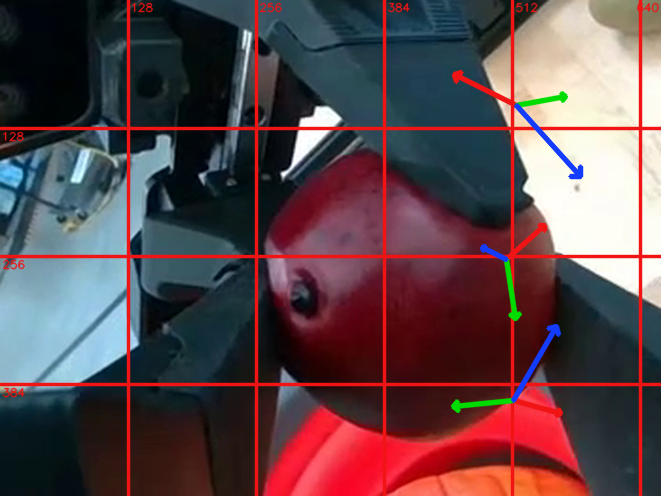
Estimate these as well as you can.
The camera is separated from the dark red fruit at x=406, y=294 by 8 centimeters.
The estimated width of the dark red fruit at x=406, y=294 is 4 centimeters.
